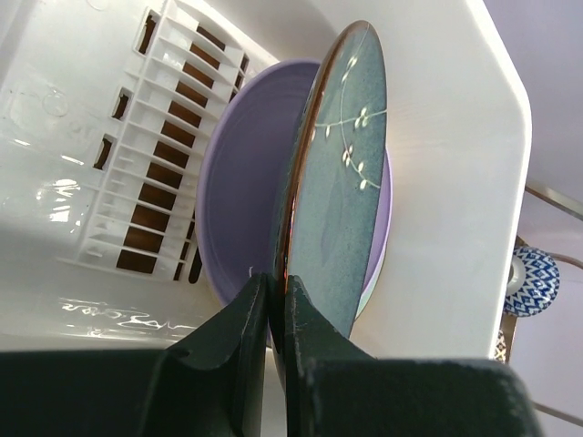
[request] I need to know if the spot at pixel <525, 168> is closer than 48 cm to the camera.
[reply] yes
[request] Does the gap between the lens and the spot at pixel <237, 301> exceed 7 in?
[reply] no
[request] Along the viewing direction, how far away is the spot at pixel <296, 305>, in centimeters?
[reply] Depth: 10.4 cm.
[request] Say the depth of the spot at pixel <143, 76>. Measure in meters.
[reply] Its depth is about 0.217 m.
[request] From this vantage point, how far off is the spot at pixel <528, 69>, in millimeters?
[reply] Its depth is about 295 mm.
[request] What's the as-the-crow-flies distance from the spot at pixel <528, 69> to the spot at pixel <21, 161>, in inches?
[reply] They're about 14.5 in apart.
